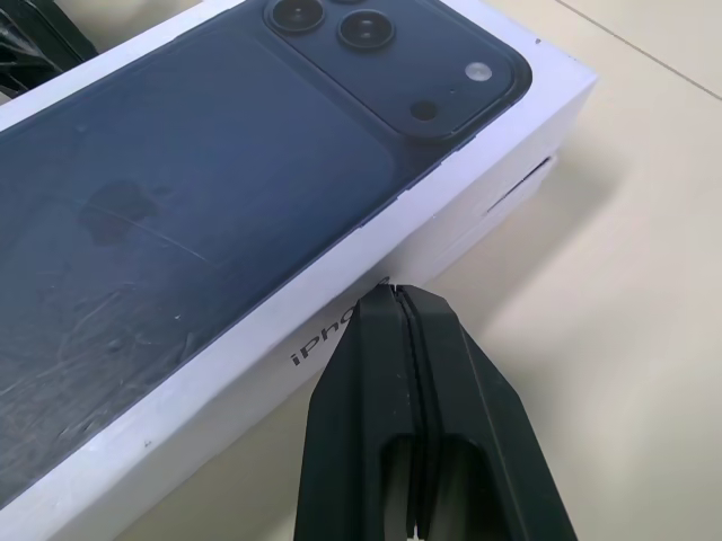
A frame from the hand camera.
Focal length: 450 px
Between point (514, 91) and point (231, 389), the more distant from the lens is point (514, 91).
The distance between the camera and point (184, 42) comes out to 11 cm.
Checking point (371, 395) against point (414, 203), the one with less depth is point (371, 395).
The depth at point (373, 23) is 11 cm.
Taking depth into account, point (222, 289) and point (514, 91) are 8 cm apart.
From the viewpoint of this photo, point (222, 289) is 8 cm away.
